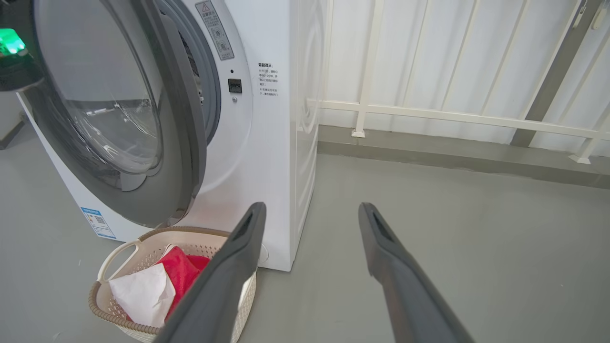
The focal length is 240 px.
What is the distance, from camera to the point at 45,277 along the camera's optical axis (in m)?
0.619

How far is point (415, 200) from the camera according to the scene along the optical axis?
3.182ft

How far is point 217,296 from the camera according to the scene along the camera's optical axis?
0.218 feet

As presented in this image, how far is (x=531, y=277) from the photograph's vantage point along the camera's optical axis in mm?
662

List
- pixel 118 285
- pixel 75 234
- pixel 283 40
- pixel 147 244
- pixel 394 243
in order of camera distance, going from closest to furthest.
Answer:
pixel 394 243 < pixel 283 40 < pixel 118 285 < pixel 147 244 < pixel 75 234

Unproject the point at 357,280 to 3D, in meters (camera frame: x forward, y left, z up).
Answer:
(0.649, -0.151, -0.249)

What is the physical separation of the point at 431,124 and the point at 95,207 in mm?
1592

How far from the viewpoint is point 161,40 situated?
0.233 meters

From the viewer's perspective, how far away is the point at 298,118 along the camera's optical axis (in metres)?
0.461

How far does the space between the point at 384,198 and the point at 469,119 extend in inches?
27.74

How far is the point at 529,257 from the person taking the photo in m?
0.727

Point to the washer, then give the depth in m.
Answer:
(272, 167), 0.454 m

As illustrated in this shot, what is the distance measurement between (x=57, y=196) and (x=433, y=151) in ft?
5.658

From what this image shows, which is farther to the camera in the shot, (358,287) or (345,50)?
(345,50)

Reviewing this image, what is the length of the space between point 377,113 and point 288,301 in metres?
1.192

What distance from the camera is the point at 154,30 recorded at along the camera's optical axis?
22.8 centimetres

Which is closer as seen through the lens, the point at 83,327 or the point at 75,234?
the point at 83,327

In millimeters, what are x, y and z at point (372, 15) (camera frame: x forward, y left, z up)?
(1119, -345, 863)
